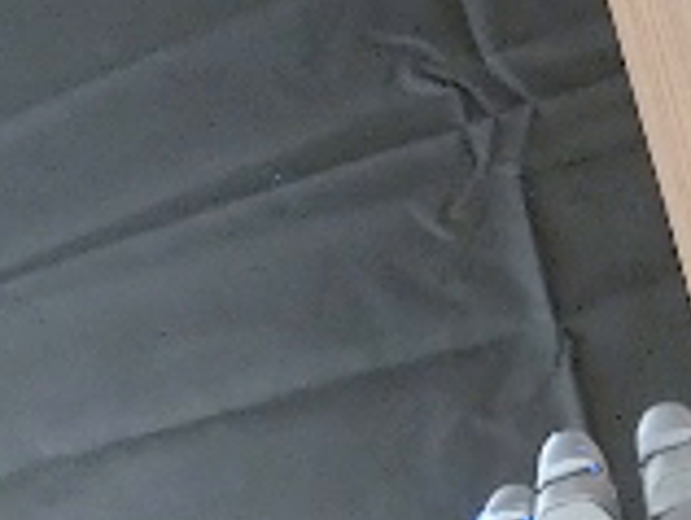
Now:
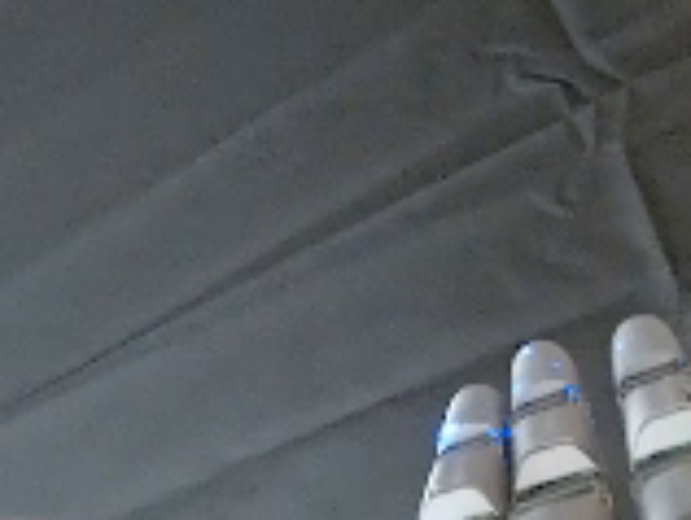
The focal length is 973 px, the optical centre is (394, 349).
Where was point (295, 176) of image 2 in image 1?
[152, 145]
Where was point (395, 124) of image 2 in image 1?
[273, 104]
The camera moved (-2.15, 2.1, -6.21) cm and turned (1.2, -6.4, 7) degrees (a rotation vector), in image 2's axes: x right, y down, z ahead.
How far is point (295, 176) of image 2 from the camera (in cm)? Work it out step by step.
Same point in image 1: (152, 145)
Lens distortion: small, but non-square pixels can throw off triangulation
Estimated depth ≈ 62.4 cm
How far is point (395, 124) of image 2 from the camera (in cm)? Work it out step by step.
Same point in image 1: (273, 104)
Lens distortion: small, but non-square pixels can throw off triangulation
Estimated depth ≈ 60.9 cm
